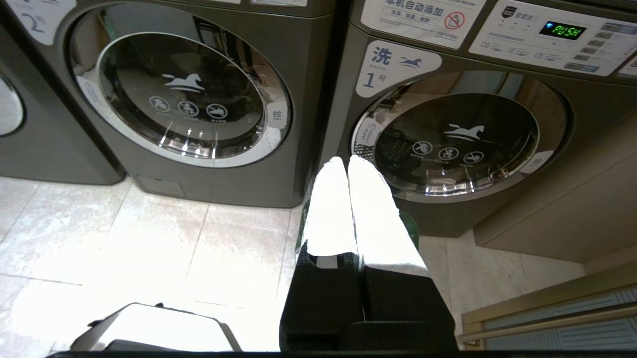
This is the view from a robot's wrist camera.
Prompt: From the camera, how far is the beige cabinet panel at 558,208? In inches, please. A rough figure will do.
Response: 42

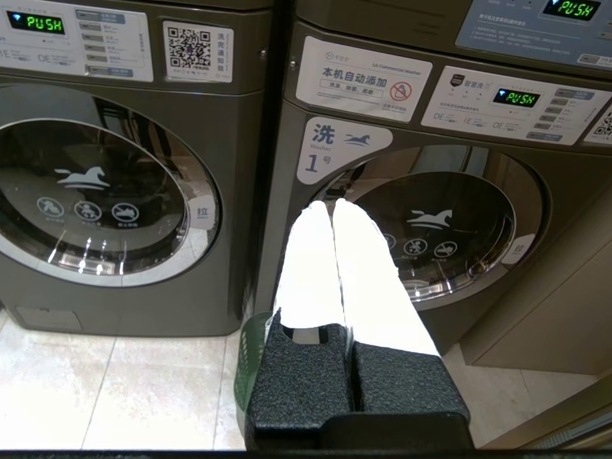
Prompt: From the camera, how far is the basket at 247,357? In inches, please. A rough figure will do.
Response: 42

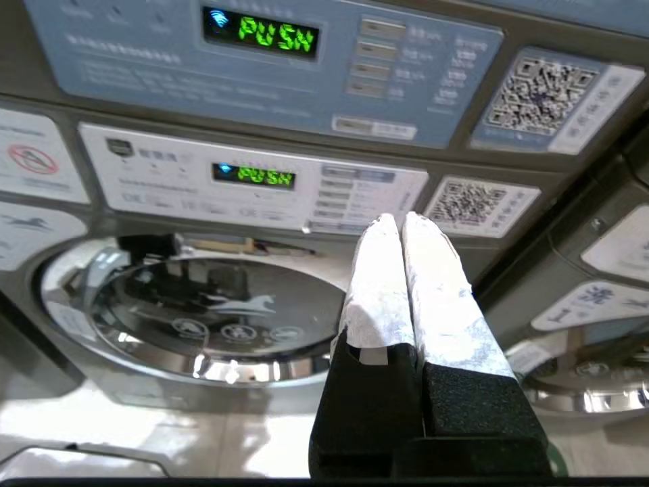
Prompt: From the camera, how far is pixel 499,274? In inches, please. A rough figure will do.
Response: 24

